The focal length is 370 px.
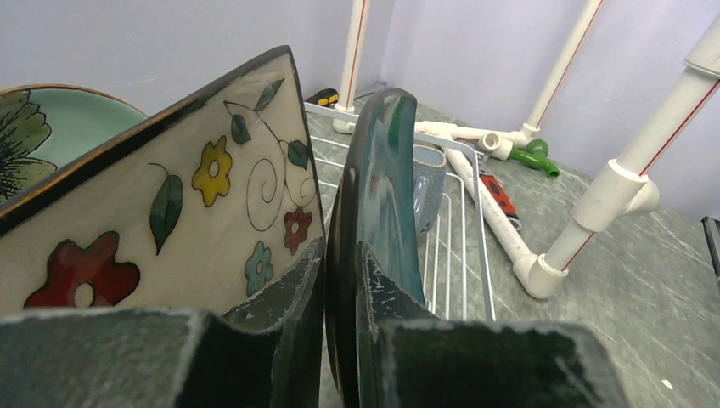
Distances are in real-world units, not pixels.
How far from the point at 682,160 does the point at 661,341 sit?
39.3cm

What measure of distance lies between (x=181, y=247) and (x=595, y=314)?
0.45 m

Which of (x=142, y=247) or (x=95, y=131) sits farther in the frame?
(x=95, y=131)

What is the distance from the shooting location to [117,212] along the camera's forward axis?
125 mm

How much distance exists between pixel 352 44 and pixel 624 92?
0.48 meters

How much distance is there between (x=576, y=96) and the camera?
67.8cm

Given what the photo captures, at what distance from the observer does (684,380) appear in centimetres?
36.7

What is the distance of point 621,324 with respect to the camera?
0.41m

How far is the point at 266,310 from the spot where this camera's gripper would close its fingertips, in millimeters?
73

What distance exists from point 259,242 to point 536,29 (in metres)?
0.68

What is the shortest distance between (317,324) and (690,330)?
525 millimetres

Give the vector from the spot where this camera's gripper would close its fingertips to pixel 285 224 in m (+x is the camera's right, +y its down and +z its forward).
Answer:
(-0.047, -0.004, 0.117)

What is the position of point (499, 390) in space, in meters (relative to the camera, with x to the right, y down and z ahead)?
(0.012, 0.016, 0.031)

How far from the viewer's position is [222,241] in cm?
19.2

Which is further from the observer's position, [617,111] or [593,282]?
[617,111]

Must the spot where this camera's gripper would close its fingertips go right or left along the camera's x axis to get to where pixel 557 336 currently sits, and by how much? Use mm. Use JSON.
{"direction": "right", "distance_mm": 24}

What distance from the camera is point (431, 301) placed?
387 millimetres

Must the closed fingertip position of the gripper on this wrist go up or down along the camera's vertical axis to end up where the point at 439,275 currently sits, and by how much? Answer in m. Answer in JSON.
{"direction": "down", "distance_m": 0.062}

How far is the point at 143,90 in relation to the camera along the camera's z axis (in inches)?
17.44

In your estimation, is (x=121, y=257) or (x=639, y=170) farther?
(x=639, y=170)

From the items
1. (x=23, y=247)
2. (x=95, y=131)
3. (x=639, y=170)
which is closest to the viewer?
(x=23, y=247)

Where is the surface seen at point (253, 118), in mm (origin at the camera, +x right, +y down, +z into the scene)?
(-61, -50, 210)

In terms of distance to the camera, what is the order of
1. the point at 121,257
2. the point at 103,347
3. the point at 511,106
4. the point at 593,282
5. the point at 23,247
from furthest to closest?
the point at 511,106, the point at 593,282, the point at 121,257, the point at 23,247, the point at 103,347

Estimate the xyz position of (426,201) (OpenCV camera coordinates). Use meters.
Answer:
(0.072, -0.006, 0.391)

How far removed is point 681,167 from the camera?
63.4 cm

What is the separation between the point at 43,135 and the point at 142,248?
0.14 m

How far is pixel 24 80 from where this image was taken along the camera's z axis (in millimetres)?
345
